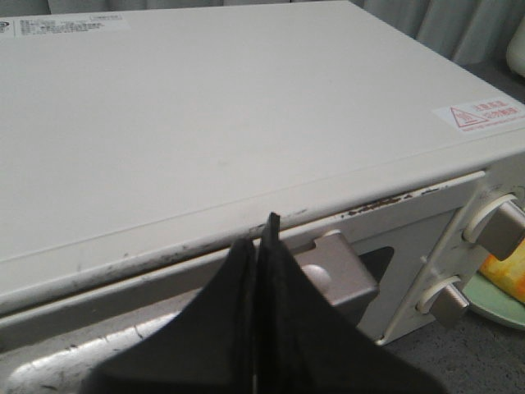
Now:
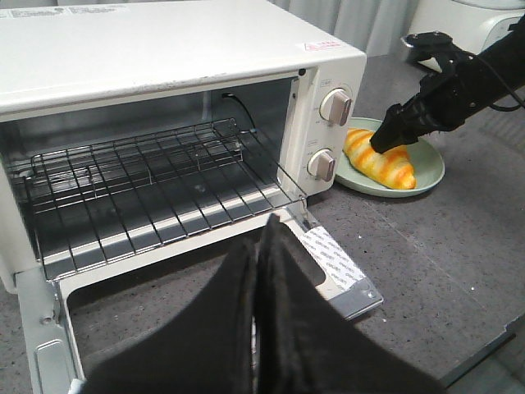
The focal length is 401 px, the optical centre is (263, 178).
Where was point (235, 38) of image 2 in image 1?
[316, 95]
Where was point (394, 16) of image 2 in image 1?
[497, 15]
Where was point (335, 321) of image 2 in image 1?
on the gripper
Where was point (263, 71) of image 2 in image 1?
[385, 192]
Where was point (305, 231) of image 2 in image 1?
out of view
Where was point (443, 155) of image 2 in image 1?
out of view
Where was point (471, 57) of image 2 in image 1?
out of view
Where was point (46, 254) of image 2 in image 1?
out of view
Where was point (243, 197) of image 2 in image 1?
hidden
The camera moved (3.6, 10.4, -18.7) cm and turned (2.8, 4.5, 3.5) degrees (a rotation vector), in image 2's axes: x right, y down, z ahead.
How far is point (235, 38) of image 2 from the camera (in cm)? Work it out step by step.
Same point in image 1: (316, 95)
Lens distortion: small
Without the rotation = (316, 95) rotated by (-2.8, -4.5, -3.5) degrees = (279, 114)
Disparity in y = 114 - 38 = 76 px
Pixels from centre = 114 - 178 = -64 px
Depth = (focal length * move down - pixels from centre * move ahead) / disparity = (401 * 10.4 - (-64) * (-18.7)) / 76 = (4170.4 - 1196.8) / 76 = 2973.6 / 76 = 39.1 cm
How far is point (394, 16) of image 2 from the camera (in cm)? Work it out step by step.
Same point in image 1: (497, 15)
Lens distortion: small
Without the rotation = (497, 15) rotated by (-2.8, -4.5, -3.5) degrees = (444, 31)
Disparity in x = 444 - 394 = 50 px
Pixels from centre = 444 - 263 = 181 px
Depth = (focal length * move right - pixels from centre * move ahead) / disparity = (401 * 3.6 - 181 * (-18.7)) / 50 = (1443.6 - (-3384.7)) / 50 = 4828.3 / 50 = 96.6 cm
